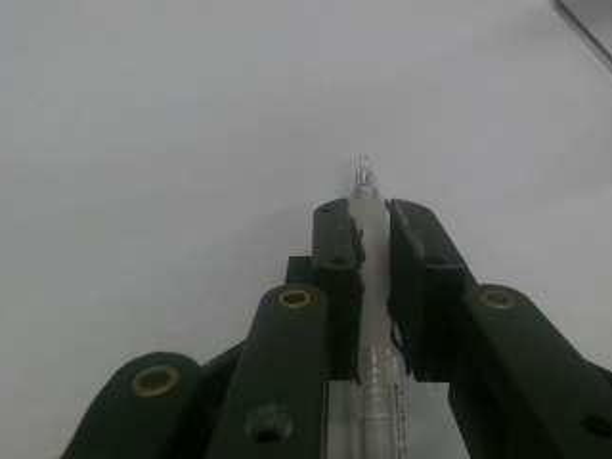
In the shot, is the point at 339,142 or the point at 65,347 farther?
the point at 339,142

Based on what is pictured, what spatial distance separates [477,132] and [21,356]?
5.51 inches

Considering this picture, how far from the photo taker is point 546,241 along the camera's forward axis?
114 mm

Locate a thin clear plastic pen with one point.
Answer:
(362, 180)

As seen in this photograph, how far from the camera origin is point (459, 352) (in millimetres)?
77

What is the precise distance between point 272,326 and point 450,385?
0.127 ft

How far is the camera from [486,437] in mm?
66

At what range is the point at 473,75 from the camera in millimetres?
143

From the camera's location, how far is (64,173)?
0.406 feet

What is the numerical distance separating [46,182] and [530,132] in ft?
0.488

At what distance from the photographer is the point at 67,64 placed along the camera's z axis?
0.143 m

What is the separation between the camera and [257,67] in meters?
0.143

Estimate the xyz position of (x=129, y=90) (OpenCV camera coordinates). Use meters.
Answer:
(-0.058, -0.045, 0.138)

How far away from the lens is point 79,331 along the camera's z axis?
10.3 cm

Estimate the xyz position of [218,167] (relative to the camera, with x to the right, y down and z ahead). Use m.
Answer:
(-0.026, -0.018, 0.125)

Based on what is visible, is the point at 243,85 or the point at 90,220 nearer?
the point at 90,220

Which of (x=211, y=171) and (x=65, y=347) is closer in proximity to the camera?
(x=65, y=347)

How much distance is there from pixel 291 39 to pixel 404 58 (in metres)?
0.041
